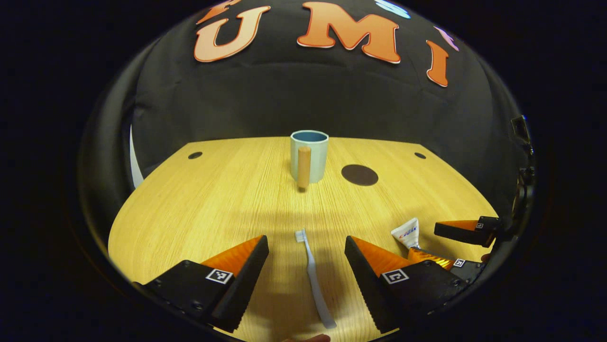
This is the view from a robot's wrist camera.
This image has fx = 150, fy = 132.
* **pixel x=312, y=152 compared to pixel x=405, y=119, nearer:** Pixel x=312, y=152.
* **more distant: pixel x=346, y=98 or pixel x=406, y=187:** Pixel x=346, y=98.
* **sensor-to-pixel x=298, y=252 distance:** 6.8 in.
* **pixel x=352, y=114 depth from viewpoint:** 18.5 in.
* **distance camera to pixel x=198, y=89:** 14.4 in.
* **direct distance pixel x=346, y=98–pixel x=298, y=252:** 19.8 in.
